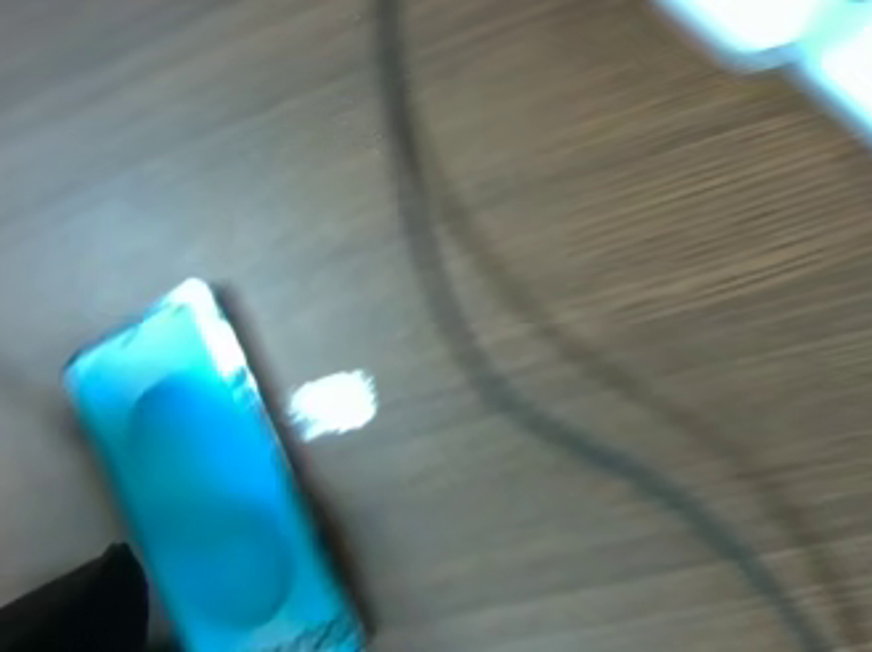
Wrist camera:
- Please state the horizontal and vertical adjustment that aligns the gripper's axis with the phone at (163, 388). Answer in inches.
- 5.7 in to the left, 3.6 in down
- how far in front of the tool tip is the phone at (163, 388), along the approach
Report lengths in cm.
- About 19.7 cm
